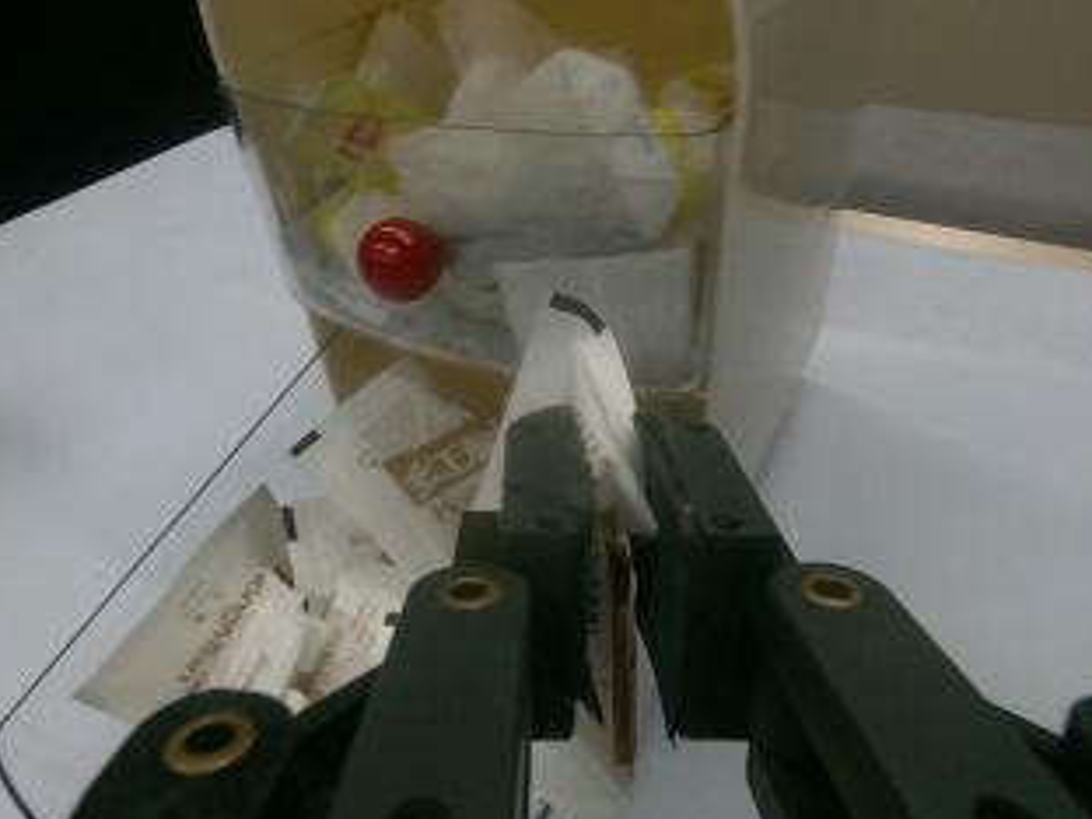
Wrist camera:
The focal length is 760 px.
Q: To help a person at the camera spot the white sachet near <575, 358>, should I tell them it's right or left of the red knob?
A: right
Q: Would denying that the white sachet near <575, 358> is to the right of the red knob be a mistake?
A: yes
